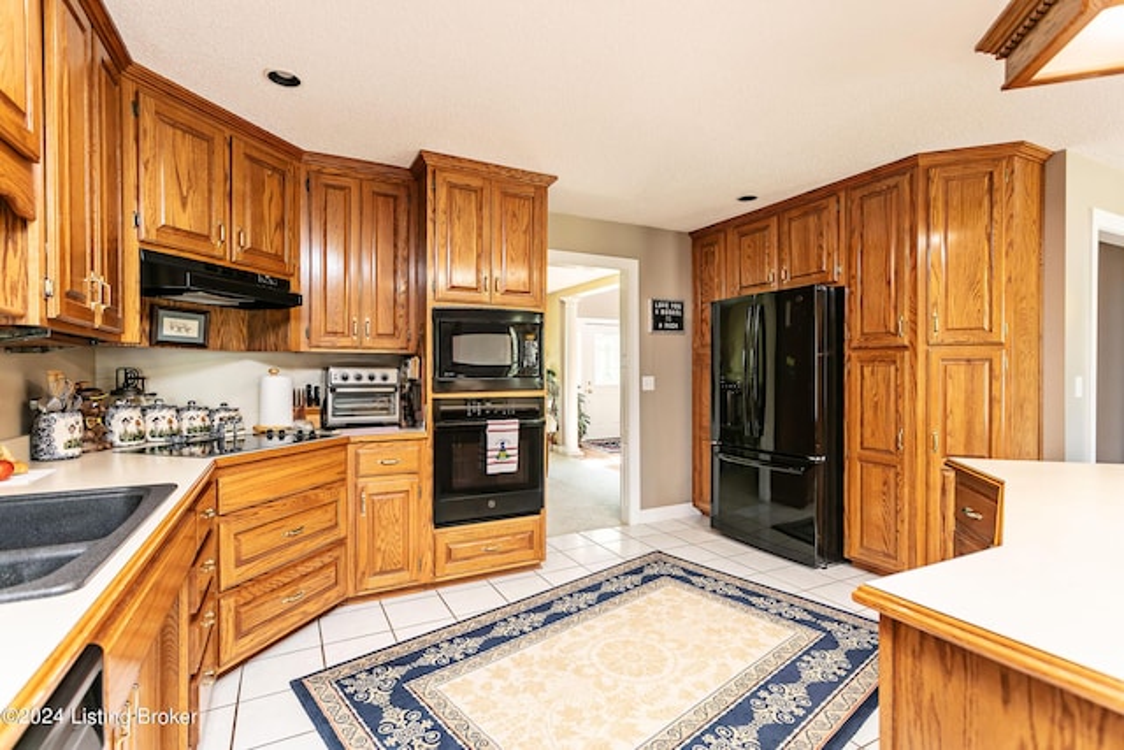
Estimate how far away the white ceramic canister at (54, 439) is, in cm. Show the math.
Edge pixels: (31, 435), (83, 435)
Real size ≈ 19.3 cm
Apparent size = 83 - 31 = 52 px
Focal length ≈ 530 px
Depth = focal length · real size / apparent size = 530 · 19.3 / 52 = 196.7 cm
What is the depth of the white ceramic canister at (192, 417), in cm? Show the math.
Edge pixels: (194, 400), (194, 438)
Real size ≈ 17.7 cm
Apparent size = 438 - 400 = 38 px
Depth = focal length · real size / apparent size = 530 · 17.7 / 38 = 246.9 cm
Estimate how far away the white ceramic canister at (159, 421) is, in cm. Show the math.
Edge pixels: (160, 399), (160, 442)
Real size ≈ 19.2 cm
Apparent size = 442 - 399 = 43 px
Depth = focal length · real size / apparent size = 530 · 19.2 / 43 = 236.7 cm
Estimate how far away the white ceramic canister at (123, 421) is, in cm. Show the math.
Edge pixels: (125, 399), (125, 448)
Real size ≈ 20.9 cm
Apparent size = 448 - 399 = 49 px
Depth = focal length · real size / apparent size = 530 · 20.9 / 49 = 226.1 cm
